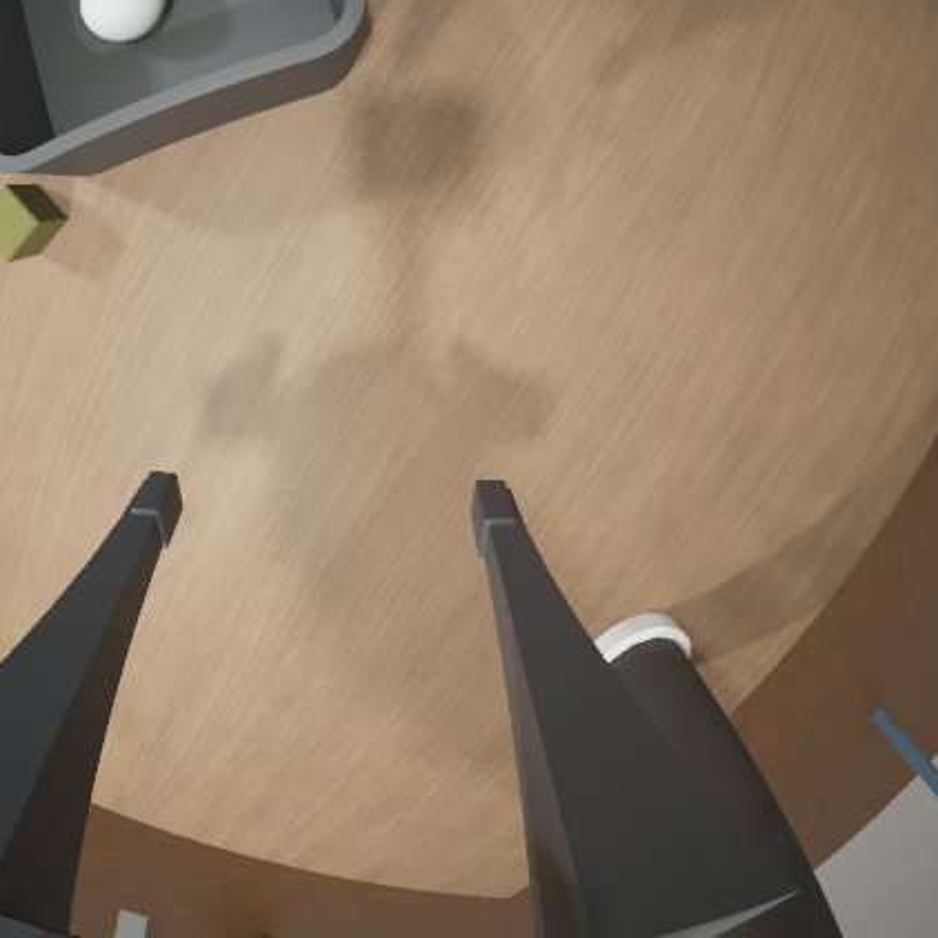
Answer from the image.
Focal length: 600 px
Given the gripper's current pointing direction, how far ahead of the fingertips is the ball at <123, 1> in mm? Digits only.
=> 170
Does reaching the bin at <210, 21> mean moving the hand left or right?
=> left
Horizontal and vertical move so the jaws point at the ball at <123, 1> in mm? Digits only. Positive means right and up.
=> (-103, 138)
